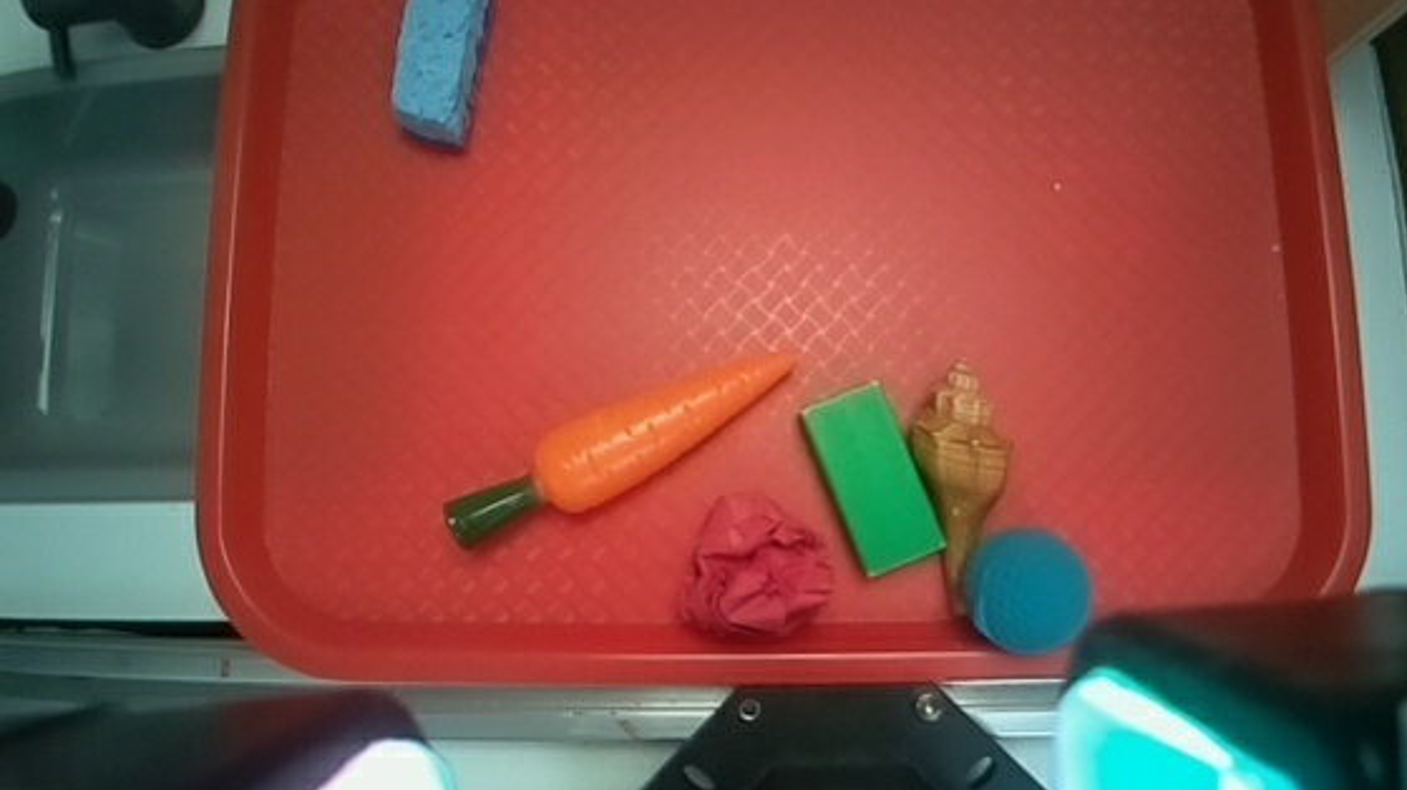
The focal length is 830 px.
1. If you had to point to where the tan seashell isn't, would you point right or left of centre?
Left.
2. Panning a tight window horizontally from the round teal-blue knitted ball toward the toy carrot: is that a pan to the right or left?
Left.
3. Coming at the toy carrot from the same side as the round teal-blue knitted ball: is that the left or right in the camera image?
Right.
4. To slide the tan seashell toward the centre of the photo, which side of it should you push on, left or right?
Right.
